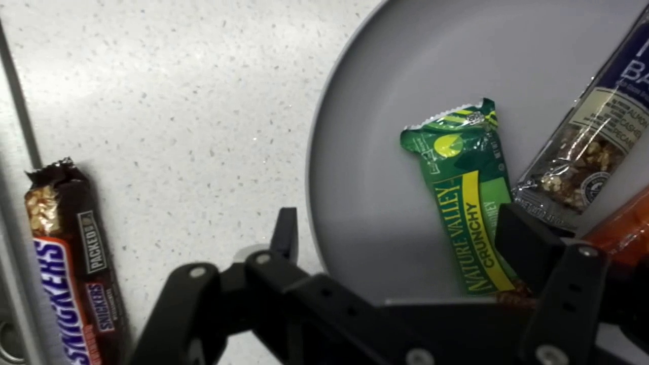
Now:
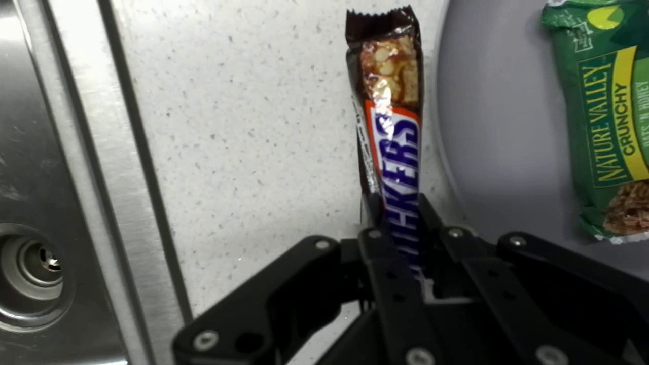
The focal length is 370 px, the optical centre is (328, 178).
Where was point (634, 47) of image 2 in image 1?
[476, 172]
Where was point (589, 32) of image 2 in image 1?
[434, 159]
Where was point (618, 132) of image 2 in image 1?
[476, 246]
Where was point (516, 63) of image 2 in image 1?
[390, 178]
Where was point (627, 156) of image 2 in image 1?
[488, 268]
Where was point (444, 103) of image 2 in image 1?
[322, 219]
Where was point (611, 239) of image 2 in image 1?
hidden
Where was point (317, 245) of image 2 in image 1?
on the gripper
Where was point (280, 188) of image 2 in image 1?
hidden
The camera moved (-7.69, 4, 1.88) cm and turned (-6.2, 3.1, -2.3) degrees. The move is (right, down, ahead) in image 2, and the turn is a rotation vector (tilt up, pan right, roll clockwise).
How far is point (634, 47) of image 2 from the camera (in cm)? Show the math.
In image 1: (476, 172)
Lens distortion: small
Corrected for the turn = (476, 172) rotated by (6.2, -3.1, 2.3) degrees = (455, 138)
Shift in x = 455 - 634 = -179 px
Pixels from centre = 455 - 328 = 127 px
Depth = (focal length · move right - pixels from centre · move ahead) / shift = (370 · (-7.69) - 127 · 1.88) / (-179) = (-2845.3 - 238.76) / (-179) = -3084.06 / (-179) = 17.2 cm
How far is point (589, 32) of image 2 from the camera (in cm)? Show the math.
In image 1: (434, 159)
Lens distortion: small
Corrected for the turn = (434, 159) rotated by (6.2, -3.1, 2.3) degrees = (415, 123)
Shift in x = 415 - 589 = -174 px
Pixels from centre = 415 - 328 = 87 px
Depth = (focal length · move right - pixels from centre · move ahead) / shift = (370 · (-7.69) - 87 · 1.88) / (-174) = (-2845.3 - 163.56) / (-174) = -3008.86 / (-174) = 17.3 cm
